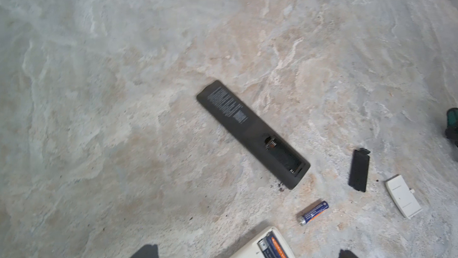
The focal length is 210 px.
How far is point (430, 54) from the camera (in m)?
0.438
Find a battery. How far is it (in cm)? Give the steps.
Position in the image: (303, 219)
Edges: (299, 222), (328, 203)
Size in the image = √((328 - 299)² + (222 - 203)²) = 35 px
Physical size ≈ 4.3 cm
Distance = focal length × physical size / size in the image = 210 × 4.3 / 35 = 25.8 cm
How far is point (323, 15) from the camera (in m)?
0.434
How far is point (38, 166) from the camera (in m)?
0.242
